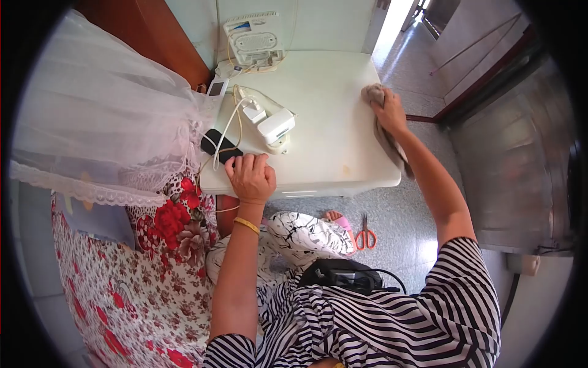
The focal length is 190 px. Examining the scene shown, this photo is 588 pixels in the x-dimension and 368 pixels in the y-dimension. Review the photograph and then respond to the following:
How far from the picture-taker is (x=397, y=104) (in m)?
0.349

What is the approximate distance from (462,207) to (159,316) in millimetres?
810

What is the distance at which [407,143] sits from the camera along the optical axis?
1.044ft

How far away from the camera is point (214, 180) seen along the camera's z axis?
17.78 inches

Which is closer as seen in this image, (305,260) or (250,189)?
(250,189)

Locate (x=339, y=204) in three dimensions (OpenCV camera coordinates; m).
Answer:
(0.204, 0.079, 0.858)

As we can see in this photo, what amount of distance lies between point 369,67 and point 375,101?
0.150 m

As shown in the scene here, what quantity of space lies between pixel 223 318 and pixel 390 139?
466 mm

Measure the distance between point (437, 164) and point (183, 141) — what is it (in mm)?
516

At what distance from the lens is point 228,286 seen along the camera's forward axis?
0.240 m

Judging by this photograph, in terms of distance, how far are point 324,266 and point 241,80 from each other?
1.655ft

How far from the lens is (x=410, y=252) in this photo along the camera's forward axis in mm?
808

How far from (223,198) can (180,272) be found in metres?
0.291

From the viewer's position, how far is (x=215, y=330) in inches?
7.63

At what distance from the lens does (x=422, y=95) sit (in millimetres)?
928

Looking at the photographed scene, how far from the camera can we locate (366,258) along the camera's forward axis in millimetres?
812

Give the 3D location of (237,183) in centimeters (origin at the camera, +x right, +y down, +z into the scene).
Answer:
(-11.2, -0.8, 35.1)

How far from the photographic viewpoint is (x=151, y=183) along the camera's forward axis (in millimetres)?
391

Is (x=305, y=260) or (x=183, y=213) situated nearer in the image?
(x=183, y=213)

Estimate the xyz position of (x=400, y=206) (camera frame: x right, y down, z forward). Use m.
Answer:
(0.534, 0.096, 0.853)
